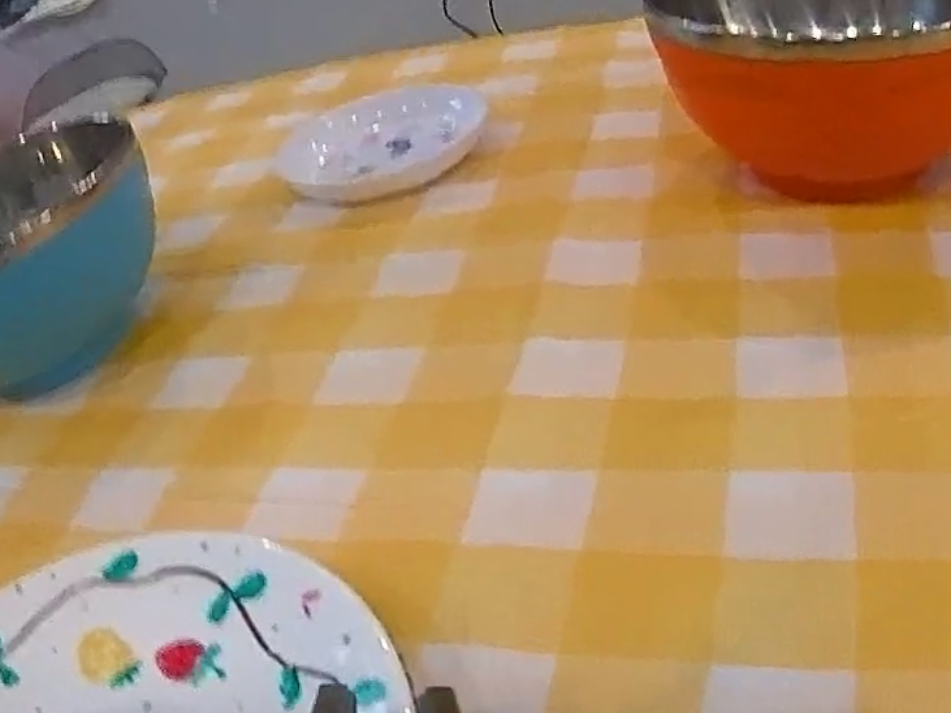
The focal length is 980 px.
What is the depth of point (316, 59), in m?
1.644
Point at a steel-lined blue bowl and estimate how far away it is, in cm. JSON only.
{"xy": [5, 284], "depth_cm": 28.6}
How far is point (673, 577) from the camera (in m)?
0.201
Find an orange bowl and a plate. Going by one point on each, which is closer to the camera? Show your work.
Orange bowl: at (837, 67), depth ≈ 23.4 cm
Plate: at (402, 132), depth ≈ 41.3 cm
Depths: 23.4 < 41.3
Closer to the camera: orange bowl
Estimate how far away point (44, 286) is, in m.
0.296
